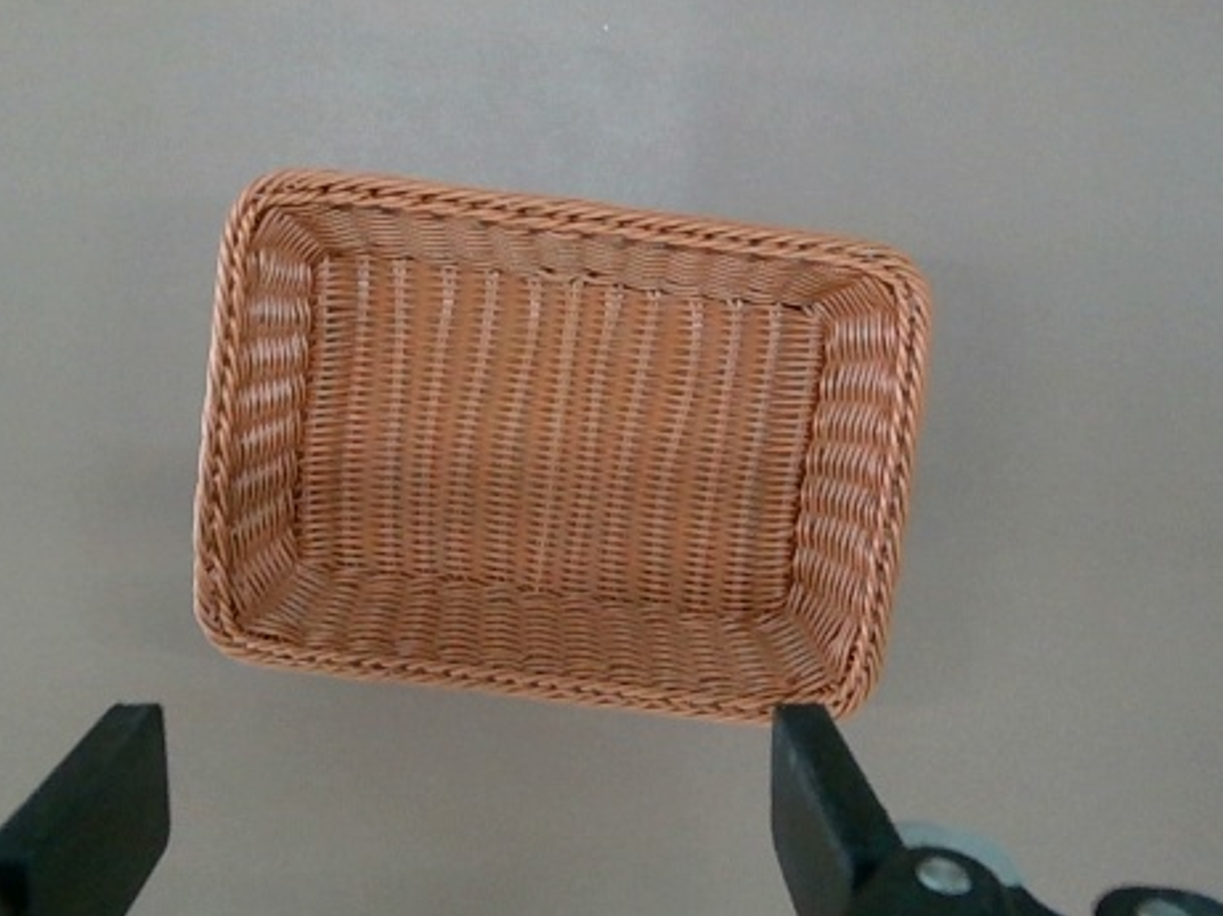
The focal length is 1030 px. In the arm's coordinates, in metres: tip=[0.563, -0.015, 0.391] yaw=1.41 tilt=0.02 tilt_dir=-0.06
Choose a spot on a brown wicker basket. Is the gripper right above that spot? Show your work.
Brown wicker basket: at (547, 447)
Spot straight below the gripper: (516, 373)
Gap right in the picture ≈ 0.016 m
Gap up in the picture ≈ -0.040 m
Picture right, in the arm's axes = (cos(yaw), sin(yaw)) = (cos(1.41), sin(1.41)) = (0.160, 0.987)
Picture up, in the arm's axes = (-sin(yaw), cos(yaw)) = (-0.987, 0.160)
Move = gap right × picture right + gap up × picture up = 0.016 × (0.160, 0.987) + (-0.040) × (-0.987, 0.160) = (0.042, 0.009) m
Target = tip + move = (0.563, -0.015) + (0.042, 0.009) = (0.605, -0.006) m
Length of the move = √(0.042² + 0.009²) = 0.043 m
Lined up (within 0.02 m)? 0.043 ≥ 0.02, so no
